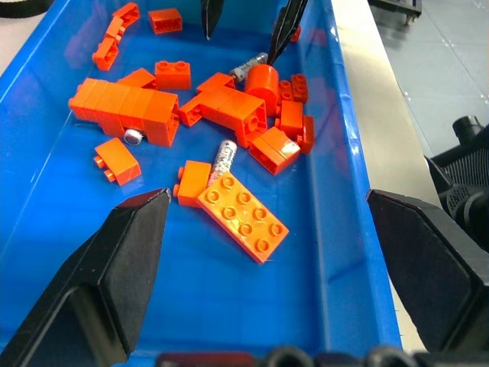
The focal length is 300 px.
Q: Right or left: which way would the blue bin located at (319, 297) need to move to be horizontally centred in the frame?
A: left
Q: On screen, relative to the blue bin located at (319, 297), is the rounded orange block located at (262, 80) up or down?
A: up
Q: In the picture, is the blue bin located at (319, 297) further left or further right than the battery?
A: right
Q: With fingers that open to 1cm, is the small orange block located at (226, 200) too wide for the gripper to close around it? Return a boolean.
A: true
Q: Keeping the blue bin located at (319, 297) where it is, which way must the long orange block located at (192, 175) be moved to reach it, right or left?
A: right
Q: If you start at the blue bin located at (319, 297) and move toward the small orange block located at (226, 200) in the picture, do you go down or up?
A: up
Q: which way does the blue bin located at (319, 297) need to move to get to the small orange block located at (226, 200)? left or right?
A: left
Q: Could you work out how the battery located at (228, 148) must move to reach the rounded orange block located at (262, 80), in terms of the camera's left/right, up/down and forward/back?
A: right: 2.7cm; up: 5.9cm; forward: 2.5cm
